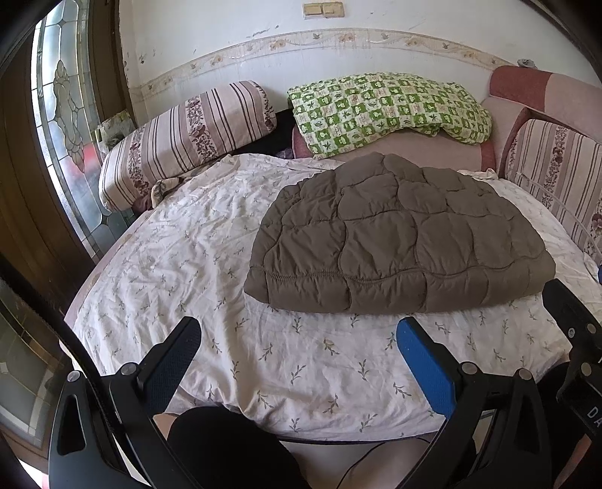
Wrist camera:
Distance of the brown quilted padded garment near x=399, y=236 from the lens? Answer in a sentence. If something is missing from the image, reply "missing".

The distance from the camera to the brown quilted padded garment near x=399, y=236 is 27.4 cm.

